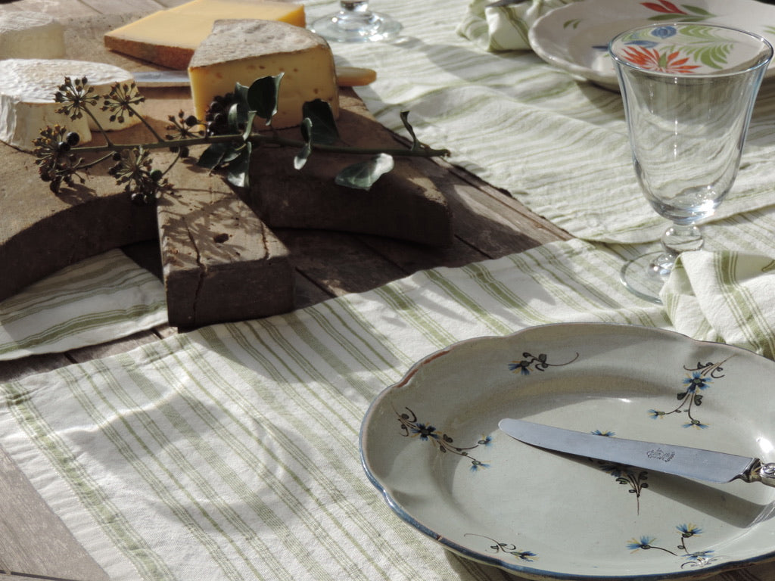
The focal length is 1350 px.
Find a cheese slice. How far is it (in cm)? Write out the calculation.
Pixel: (264, 60)
Endpoints: (191, 59), (335, 73)
Size in pixels = sqrt((335 - 191)**2 + (73 - 59)**2) = 145 px
Actual size ~ 9.7 cm
Distance = focal length * actual size / size in pixels = 1350 * 9.7 / 145 = 90.3 cm
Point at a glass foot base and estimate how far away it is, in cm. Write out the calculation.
Pixel: (356, 27)
Endpoints: (309, 27), (400, 28)
Size in pixels = sqrt((400 - 309)**2 + (28 - 27)**2) = 91 px
Actual size ~ 8.0 cm
Distance = focal length * actual size / size in pixels = 1350 * 8.0 / 91 = 118.7 cm
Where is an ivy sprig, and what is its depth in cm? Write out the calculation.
Pixel: (213, 132)
Endpoints: (36, 138), (446, 151)
Size in pixels = sqrt((446 - 36)**2 + (151 - 138)**2) = 410 px
Actual size ~ 25.2 cm
Distance = focal length * actual size / size in pixels = 1350 * 25.2 / 410 = 83.0 cm
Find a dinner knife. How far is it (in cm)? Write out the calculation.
Pixel: (183, 78)
Endpoints: (134, 78), (376, 76)
Size in pixels = sqrt((376 - 134)**2 + (78 - 76)**2) = 242 px
Actual size ~ 17.4 cm
Distance = focal length * actual size / size in pixels = 1350 * 17.4 / 242 = 97.1 cm
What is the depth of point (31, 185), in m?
0.827
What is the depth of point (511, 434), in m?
0.640
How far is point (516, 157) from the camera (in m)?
0.945
